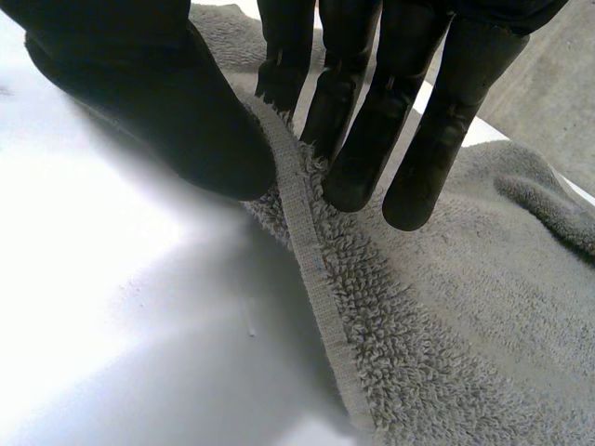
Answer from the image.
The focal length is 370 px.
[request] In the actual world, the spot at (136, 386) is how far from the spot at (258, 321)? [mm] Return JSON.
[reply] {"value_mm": 50}
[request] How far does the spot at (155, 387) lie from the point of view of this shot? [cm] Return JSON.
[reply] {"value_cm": 12.1}
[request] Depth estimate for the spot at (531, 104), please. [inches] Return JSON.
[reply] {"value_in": 22.9}
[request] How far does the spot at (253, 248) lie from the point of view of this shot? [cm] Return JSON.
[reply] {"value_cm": 17.1}
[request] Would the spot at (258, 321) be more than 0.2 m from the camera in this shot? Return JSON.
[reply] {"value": false}
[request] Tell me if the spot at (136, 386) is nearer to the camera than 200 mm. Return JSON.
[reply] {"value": true}
